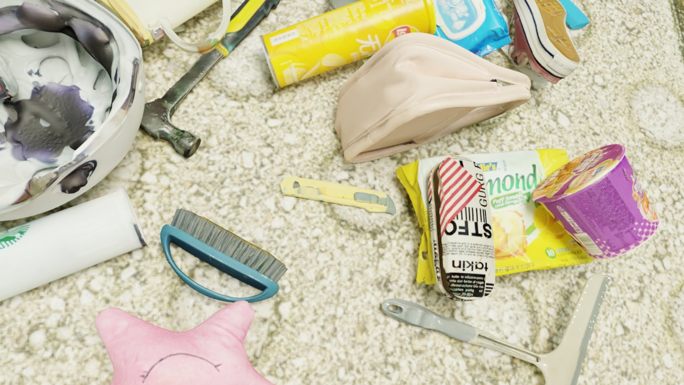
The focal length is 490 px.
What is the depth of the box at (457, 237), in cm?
54.3
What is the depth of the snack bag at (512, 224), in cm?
62.7
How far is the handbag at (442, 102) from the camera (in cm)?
59.8
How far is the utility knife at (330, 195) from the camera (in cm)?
61.7
